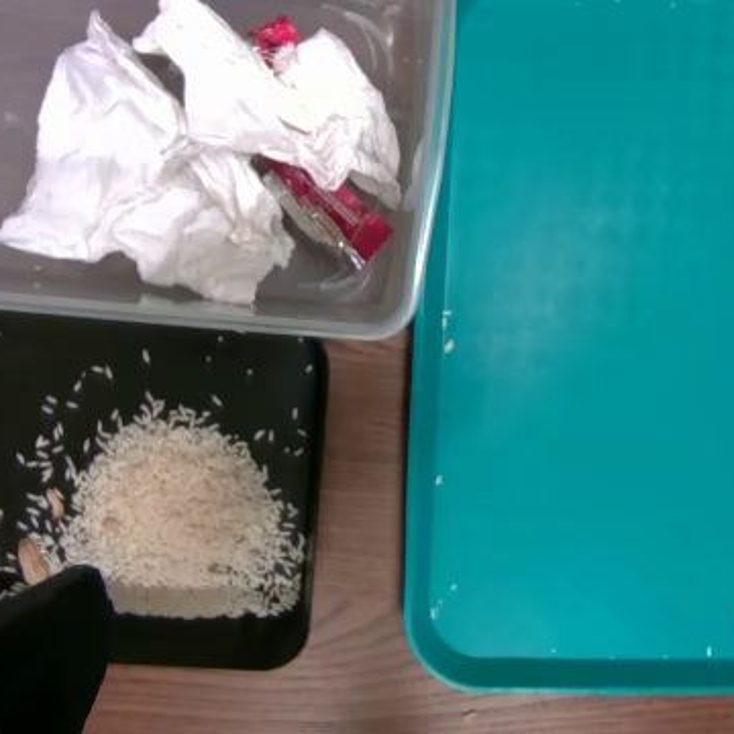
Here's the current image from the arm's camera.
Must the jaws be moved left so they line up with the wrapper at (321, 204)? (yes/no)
Yes
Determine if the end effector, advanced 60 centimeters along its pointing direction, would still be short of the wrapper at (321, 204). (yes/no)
No
